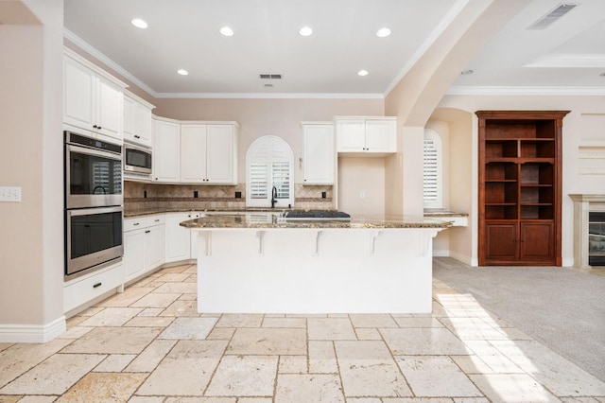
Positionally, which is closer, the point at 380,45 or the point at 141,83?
the point at 380,45

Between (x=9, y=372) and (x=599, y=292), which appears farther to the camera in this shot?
(x=599, y=292)

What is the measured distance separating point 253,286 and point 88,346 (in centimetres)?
134

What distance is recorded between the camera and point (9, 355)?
6.94ft

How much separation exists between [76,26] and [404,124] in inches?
168

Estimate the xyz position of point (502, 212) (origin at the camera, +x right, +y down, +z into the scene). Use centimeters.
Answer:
(355, 19, 518)

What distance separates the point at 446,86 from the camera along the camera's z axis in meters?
3.59

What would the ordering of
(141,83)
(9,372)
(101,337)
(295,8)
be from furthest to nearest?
1. (141,83)
2. (295,8)
3. (101,337)
4. (9,372)

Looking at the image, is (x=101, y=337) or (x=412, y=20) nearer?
(x=101, y=337)

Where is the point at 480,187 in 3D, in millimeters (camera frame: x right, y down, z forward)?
(2953, -227, 4836)

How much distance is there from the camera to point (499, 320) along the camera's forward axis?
9.00 feet

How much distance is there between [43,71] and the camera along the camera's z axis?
7.46ft

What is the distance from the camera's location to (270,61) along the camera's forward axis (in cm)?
398

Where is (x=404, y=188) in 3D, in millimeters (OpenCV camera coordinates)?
(1548, -194, 4445)

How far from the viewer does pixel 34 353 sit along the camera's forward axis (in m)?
2.14

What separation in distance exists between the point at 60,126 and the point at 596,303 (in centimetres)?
560

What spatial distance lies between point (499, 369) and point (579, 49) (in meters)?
4.30

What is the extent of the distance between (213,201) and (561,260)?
5981mm

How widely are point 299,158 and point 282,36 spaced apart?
220 cm

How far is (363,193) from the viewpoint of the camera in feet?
17.5

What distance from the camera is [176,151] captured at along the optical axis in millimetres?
4844

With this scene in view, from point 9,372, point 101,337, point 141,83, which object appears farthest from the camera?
point 141,83

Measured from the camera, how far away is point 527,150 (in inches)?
203
